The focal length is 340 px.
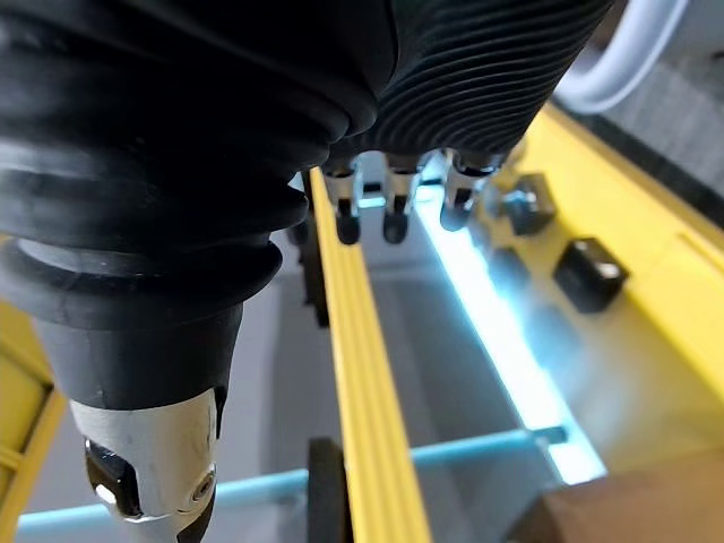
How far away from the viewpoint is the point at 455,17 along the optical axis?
6.0cm

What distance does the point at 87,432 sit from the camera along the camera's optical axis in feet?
0.217

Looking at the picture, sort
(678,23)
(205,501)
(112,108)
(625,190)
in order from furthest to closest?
1. (625,190)
2. (678,23)
3. (205,501)
4. (112,108)

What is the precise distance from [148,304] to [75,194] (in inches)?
0.71

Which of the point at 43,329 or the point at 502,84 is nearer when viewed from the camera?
the point at 43,329

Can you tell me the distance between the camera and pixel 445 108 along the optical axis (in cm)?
8.5

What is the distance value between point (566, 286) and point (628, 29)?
0.555 meters

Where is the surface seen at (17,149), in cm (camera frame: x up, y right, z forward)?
(1.6, -4.0, 3.9)

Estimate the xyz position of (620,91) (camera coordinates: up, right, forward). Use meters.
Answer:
(0.147, 0.197, 0.255)

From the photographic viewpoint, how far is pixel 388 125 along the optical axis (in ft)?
0.296

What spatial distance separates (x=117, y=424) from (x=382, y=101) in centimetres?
8.7

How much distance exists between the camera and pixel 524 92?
0.279 feet

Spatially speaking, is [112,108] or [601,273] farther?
[601,273]

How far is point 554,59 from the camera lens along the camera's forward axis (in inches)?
2.93

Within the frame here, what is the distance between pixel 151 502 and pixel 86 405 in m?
0.028

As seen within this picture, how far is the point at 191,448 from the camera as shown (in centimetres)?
7.5

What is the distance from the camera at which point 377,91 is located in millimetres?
61

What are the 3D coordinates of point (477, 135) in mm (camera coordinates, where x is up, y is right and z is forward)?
(44, 35, 99)

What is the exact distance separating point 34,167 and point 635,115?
1.028 metres

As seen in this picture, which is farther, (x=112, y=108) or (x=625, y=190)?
(x=625, y=190)

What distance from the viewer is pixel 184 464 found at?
0.076 metres

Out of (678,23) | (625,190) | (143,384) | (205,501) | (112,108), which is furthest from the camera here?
(625,190)
